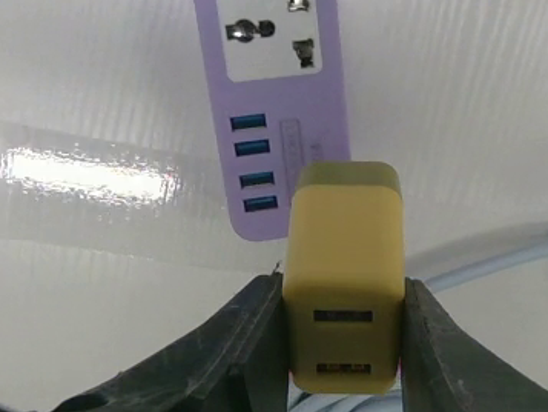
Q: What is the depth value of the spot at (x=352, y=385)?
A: The camera is separated from the spot at (x=352, y=385) by 13.4 cm.
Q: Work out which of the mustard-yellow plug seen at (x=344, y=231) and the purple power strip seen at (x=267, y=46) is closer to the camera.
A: Weighing the mustard-yellow plug seen at (x=344, y=231) against the purple power strip seen at (x=267, y=46) for camera distance, the nearer is the mustard-yellow plug.
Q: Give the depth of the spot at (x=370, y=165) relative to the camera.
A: Measured from the camera, the spot at (x=370, y=165) is 14.9 cm away.
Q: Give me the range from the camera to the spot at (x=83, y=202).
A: The estimated depth of the spot at (x=83, y=202) from the camera is 25.9 cm.
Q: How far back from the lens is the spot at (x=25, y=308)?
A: The estimated depth of the spot at (x=25, y=308) from the camera is 27.3 cm.
